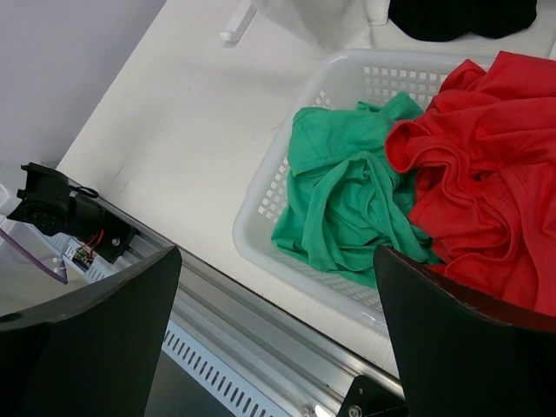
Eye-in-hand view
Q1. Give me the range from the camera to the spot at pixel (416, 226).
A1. 30cm

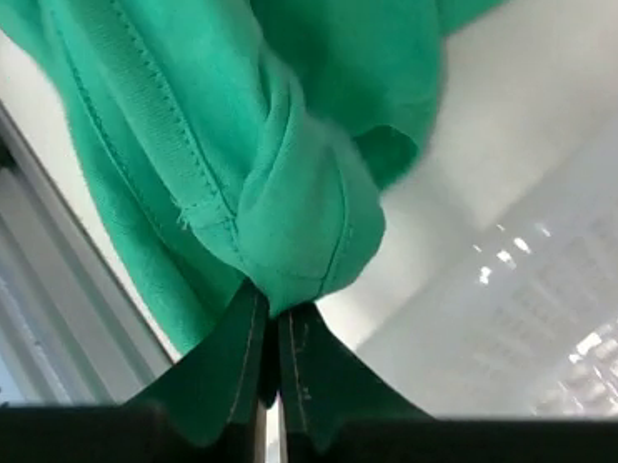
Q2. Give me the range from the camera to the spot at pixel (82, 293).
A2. 37cm

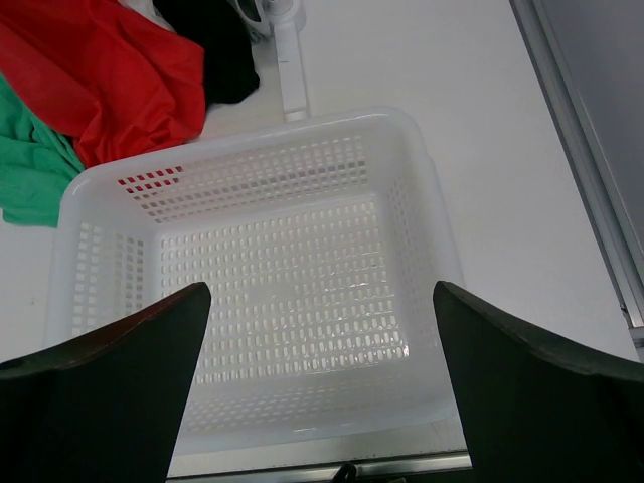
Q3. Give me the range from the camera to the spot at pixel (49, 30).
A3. 43cm

